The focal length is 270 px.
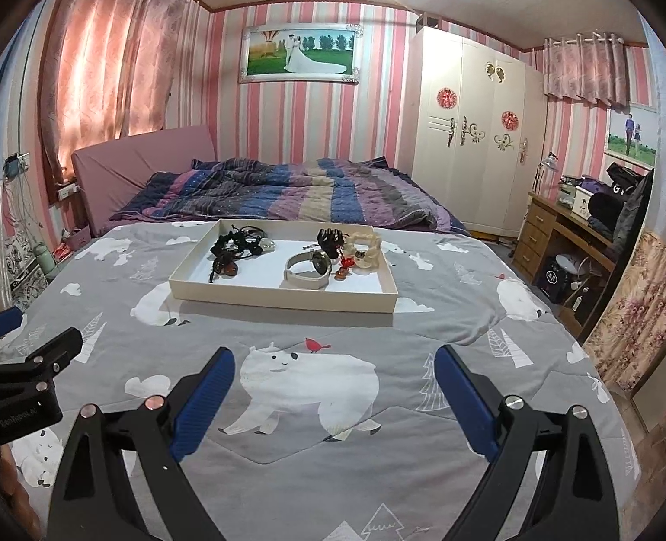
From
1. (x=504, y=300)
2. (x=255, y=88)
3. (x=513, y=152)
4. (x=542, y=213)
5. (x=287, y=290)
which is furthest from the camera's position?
(x=255, y=88)

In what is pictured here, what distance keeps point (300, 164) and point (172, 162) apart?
4.483 feet

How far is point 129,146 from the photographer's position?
1352mm

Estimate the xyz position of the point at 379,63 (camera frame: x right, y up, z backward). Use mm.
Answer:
(513, 2280, -2258)

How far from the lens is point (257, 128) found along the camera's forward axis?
265.1cm

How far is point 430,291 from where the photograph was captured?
41.7 cm

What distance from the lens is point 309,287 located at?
15.59 inches

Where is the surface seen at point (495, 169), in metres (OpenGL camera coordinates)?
(1.698, 1.061, -2.271)

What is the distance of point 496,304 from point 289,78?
9.872 ft

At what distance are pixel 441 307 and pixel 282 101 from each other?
2.956 m

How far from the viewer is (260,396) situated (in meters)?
0.238

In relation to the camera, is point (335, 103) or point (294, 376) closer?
point (294, 376)

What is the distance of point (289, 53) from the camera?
2182mm

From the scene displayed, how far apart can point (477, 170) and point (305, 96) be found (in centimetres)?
199.4

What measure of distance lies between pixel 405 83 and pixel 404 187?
1.529 meters

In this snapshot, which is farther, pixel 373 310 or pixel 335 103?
pixel 335 103

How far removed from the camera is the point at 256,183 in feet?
5.773

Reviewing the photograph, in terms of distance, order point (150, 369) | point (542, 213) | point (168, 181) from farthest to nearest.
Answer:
point (542, 213) > point (168, 181) > point (150, 369)

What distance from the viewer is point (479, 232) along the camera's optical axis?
2.648 meters

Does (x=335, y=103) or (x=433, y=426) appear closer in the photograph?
(x=433, y=426)

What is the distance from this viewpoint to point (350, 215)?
4.205ft

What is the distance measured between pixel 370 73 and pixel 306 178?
5.633 feet

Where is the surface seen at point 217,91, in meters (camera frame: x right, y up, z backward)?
(-1.339, 2.083, -2.363)
